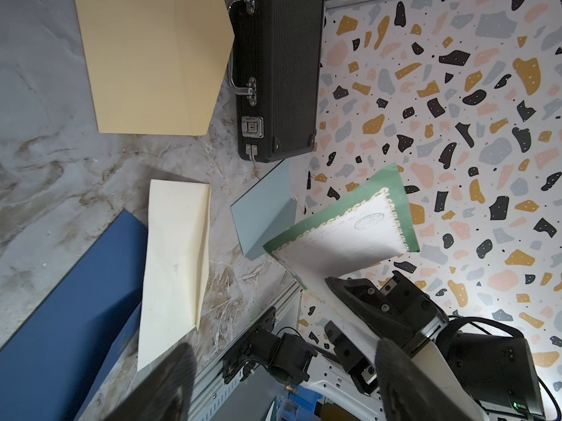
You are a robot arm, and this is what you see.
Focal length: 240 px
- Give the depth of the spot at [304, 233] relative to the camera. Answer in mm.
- 159 mm
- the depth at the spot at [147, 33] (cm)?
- 24.8 cm
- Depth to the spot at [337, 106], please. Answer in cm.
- 66.9 cm
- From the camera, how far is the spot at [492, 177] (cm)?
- 55.1 cm
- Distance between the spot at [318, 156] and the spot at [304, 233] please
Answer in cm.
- 59.2 cm
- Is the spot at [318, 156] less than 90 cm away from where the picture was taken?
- yes
